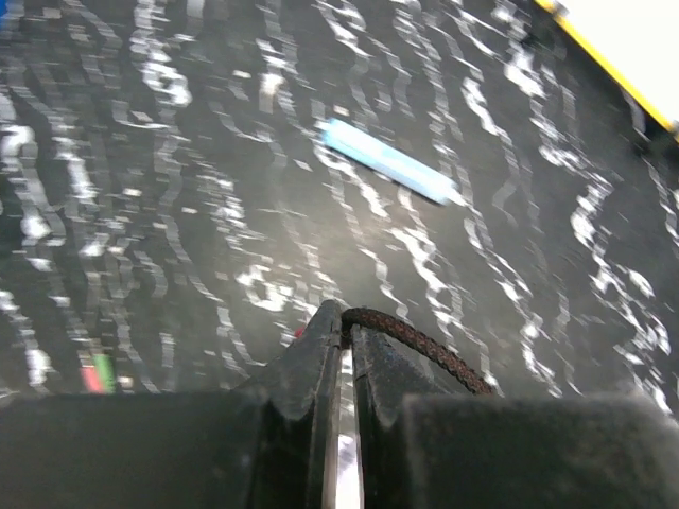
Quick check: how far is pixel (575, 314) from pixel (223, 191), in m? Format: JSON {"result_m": 0.329}
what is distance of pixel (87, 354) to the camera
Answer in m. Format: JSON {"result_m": 0.371}
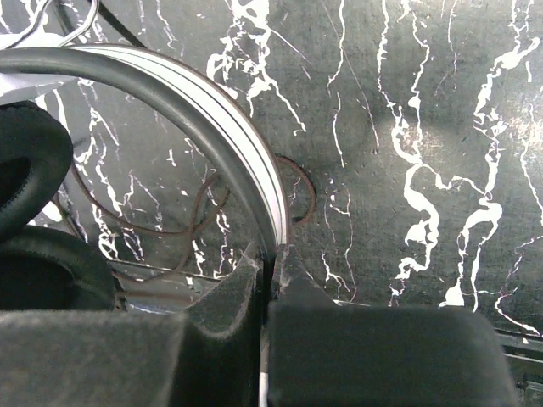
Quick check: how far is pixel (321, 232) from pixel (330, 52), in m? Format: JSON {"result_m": 0.140}
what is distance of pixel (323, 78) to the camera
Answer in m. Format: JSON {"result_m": 0.253}
